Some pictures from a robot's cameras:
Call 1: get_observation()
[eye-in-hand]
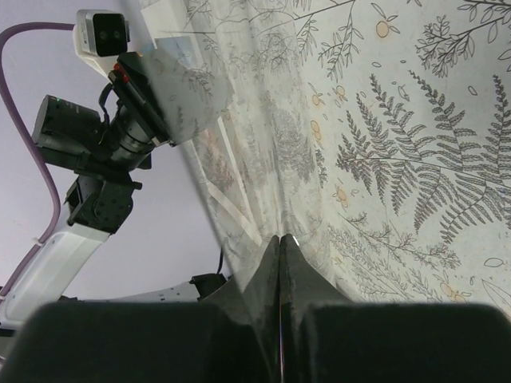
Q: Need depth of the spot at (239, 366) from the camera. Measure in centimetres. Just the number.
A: 4.6
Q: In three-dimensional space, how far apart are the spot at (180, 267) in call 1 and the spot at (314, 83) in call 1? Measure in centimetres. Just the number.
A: 85.6
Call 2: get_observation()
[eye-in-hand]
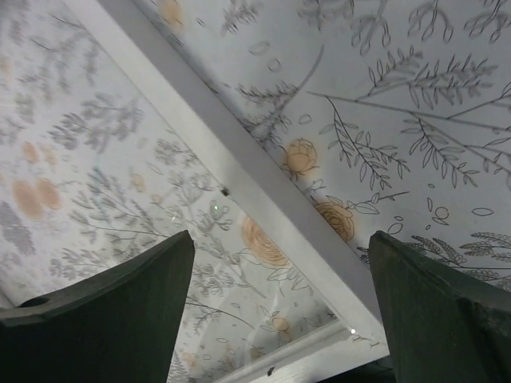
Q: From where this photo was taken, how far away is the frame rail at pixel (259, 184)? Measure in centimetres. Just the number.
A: 17.0
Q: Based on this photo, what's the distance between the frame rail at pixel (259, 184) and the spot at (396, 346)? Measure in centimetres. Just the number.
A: 9.3
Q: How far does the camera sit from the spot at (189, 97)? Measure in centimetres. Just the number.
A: 17.8
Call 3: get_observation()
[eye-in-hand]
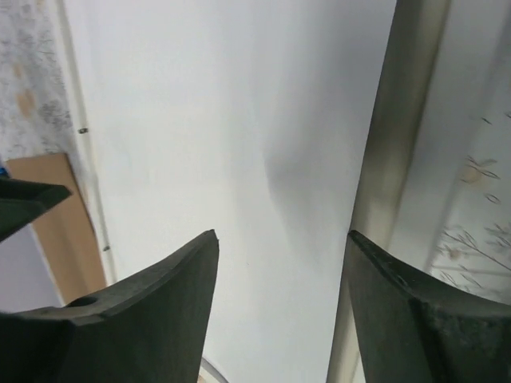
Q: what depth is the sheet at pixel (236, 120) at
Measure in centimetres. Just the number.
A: 23.4
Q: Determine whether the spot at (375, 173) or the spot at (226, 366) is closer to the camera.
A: spot at (375, 173)
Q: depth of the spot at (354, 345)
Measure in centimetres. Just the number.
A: 22.4
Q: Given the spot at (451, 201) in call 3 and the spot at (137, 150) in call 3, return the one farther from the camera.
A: spot at (137, 150) in call 3
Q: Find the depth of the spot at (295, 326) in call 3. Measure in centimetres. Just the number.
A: 26.2
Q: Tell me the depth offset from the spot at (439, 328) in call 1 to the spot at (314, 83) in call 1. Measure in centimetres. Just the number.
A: 21.6
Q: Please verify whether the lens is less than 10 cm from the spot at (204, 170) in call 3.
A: no
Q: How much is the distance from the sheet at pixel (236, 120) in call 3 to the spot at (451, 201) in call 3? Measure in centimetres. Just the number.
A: 14.1
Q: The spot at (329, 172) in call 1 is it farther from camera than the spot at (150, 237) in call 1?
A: no
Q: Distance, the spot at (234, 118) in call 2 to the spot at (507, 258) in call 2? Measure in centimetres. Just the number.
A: 15.0
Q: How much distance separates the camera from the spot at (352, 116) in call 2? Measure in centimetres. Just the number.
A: 16.0
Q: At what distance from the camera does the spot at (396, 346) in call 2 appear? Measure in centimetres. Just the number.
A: 11.0
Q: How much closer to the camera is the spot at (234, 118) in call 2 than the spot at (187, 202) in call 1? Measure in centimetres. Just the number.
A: 74.8
